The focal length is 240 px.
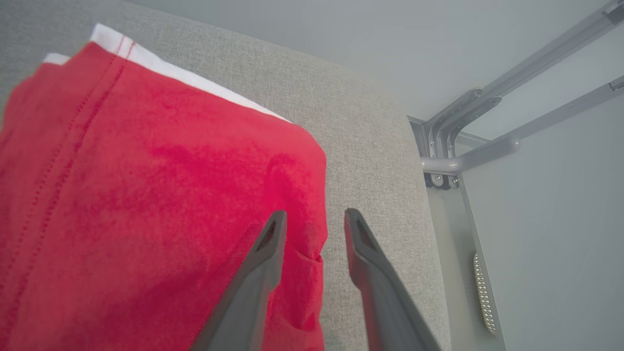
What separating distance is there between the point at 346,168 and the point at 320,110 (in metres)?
0.06

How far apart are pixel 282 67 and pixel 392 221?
0.578 feet

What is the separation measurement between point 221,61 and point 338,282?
20.0 centimetres

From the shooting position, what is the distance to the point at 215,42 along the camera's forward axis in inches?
8.34

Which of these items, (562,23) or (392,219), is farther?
(562,23)

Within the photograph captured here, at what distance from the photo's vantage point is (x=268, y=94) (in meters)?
0.21

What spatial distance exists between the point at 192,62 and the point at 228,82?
30mm

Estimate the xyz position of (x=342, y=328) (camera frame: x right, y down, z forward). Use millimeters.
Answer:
(22, 104, 162)

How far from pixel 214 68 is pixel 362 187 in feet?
0.52

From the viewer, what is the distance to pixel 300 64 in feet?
0.81

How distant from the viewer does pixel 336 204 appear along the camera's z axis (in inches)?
7.55

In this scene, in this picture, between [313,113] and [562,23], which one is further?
[562,23]

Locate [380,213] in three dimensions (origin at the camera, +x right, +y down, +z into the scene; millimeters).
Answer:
(59, 32, 203)

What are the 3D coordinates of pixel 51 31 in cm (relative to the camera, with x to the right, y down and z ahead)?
(-17.3, -9.6, 15.0)

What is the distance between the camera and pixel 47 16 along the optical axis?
15.5 centimetres

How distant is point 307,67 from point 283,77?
36 millimetres

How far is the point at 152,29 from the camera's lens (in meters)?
0.19

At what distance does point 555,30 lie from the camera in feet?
1.39

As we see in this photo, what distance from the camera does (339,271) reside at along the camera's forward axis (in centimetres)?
17.4

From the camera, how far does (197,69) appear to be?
0.19 metres
